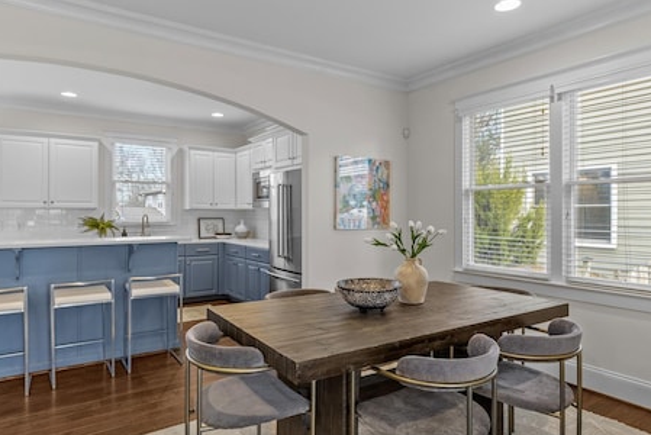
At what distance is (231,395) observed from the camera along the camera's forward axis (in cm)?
197

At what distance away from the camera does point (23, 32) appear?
2.75 m

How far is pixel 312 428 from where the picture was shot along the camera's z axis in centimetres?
183

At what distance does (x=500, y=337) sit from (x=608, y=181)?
5.85ft

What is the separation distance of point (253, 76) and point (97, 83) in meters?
2.16

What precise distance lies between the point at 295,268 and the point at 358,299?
8.01ft

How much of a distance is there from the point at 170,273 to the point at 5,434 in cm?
179

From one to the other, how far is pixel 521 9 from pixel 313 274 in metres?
2.78

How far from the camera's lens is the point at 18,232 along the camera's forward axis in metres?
5.54

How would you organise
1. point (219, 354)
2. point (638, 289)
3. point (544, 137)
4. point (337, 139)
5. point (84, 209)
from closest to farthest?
point (219, 354) < point (638, 289) < point (544, 137) < point (337, 139) < point (84, 209)

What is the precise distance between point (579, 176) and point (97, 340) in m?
4.30

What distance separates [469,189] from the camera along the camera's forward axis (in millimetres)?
4176

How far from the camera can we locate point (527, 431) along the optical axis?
105 inches

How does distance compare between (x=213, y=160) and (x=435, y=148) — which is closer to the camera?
(x=435, y=148)

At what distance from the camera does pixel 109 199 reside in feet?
19.9

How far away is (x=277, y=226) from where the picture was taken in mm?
5075

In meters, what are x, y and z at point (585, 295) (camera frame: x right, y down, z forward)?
(1.99, 0.59, 3.32)

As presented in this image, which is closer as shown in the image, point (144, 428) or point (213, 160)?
point (144, 428)

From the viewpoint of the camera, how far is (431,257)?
4556 millimetres

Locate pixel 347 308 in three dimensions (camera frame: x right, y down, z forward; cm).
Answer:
(12, 51, 239)

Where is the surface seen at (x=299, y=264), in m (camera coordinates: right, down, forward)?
(-0.28, 0.49, 4.47)

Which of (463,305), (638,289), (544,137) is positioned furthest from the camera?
(544,137)

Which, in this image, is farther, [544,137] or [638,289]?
[544,137]
